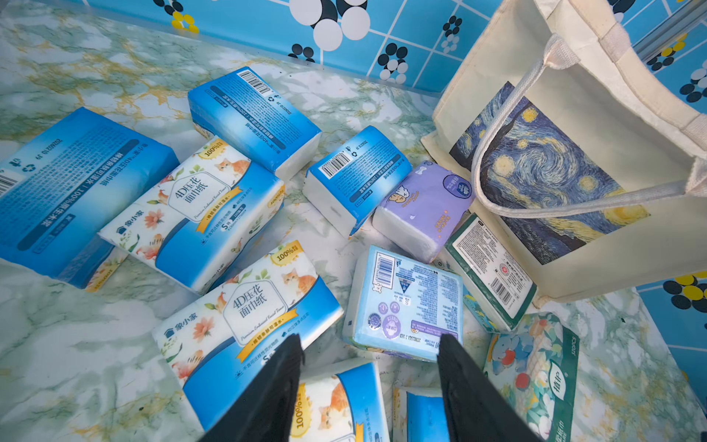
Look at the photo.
> camera distance: the spot at (x=386, y=342) less than the spot at (x=196, y=308)?
nope
> camera distance: the spot at (x=286, y=300) less than the spot at (x=483, y=102)?
yep
> camera distance: the spot at (x=98, y=395) less than the spot at (x=352, y=248)?
yep
> Give me the direct distance from the spot at (x=286, y=300) to the spot at (x=483, y=102). [centimeters]
Around 35.6 cm.
> Measure how far the spot at (x=386, y=342) and the spot at (x=196, y=308) are from each other. [centimeters]
Close to 18.3 cm.
> At what distance from the camera does the spot at (x=636, y=116) appear? [centimeters]
Roughly 22.1 cm.
> Between the spot at (x=98, y=395) and the spot at (x=636, y=116), how far is it? [centimeters]
It's about 54.3 cm.
